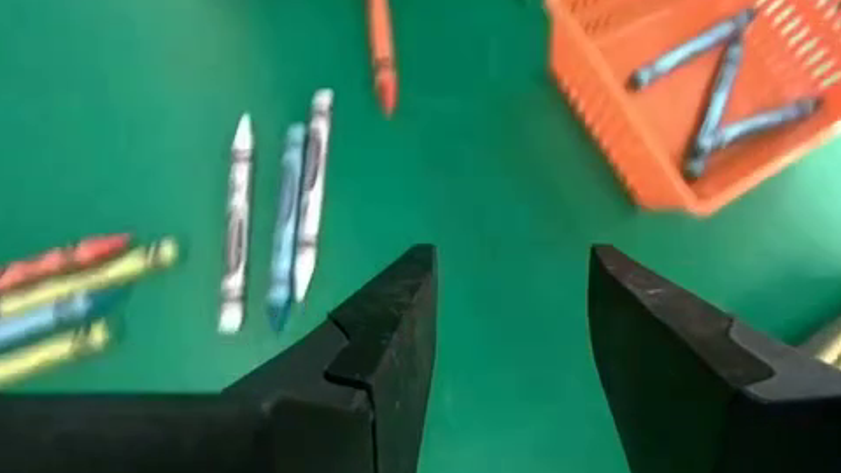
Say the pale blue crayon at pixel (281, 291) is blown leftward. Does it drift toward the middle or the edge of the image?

The edge.

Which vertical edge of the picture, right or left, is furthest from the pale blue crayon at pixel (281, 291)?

Right.

